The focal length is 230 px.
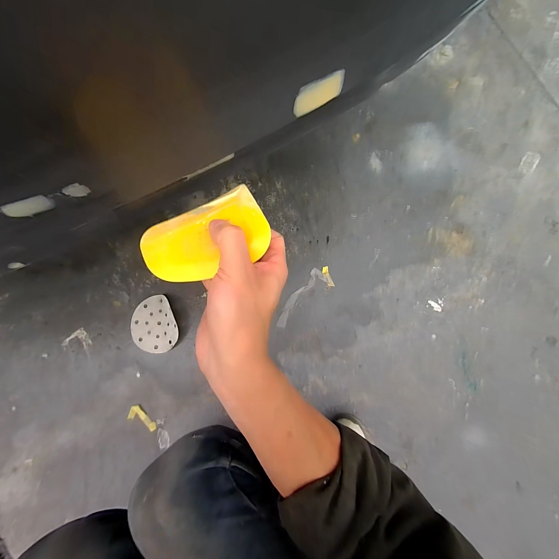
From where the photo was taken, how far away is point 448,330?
22.64 inches

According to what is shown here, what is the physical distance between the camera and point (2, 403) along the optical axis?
0.593 meters

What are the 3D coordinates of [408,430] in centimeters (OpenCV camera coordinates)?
(29.6, 34.5, 53.6)

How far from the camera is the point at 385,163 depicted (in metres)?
0.649

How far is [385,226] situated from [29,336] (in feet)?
3.246

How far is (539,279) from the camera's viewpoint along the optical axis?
576 mm

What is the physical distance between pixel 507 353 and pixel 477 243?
273 millimetres

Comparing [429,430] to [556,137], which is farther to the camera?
[556,137]

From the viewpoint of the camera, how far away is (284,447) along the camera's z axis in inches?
7.54

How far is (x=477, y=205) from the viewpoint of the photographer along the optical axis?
0.616 metres

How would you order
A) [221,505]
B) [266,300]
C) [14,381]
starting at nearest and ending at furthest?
[266,300] → [221,505] → [14,381]

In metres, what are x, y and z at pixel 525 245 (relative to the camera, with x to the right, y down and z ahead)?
(0.627, -0.086, 0.596)

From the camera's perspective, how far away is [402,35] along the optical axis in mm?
217

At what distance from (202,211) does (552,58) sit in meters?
1.093

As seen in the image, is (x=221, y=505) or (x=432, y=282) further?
(x=432, y=282)

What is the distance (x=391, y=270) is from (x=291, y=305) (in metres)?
0.272

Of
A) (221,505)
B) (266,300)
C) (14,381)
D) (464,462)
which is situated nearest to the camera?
(266,300)

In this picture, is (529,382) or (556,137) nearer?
(529,382)

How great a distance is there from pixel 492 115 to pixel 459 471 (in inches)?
35.62

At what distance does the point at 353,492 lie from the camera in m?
0.199

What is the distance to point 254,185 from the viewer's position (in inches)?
25.72

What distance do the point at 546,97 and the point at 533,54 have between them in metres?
0.157

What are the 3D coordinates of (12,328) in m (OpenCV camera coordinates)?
(-0.719, 0.133, 0.631)
